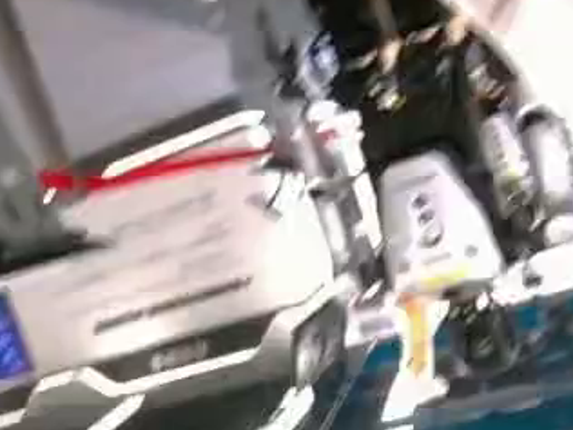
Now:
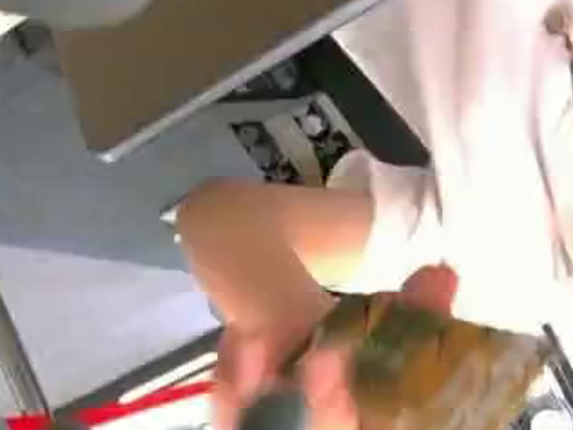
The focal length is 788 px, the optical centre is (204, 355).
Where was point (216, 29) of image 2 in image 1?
out of view
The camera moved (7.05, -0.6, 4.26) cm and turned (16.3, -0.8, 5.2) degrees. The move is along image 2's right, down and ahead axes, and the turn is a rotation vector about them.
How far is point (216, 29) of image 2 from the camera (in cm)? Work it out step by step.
Same point in image 1: out of view, so can't triangulate
Depth by eye: about 18.9 cm
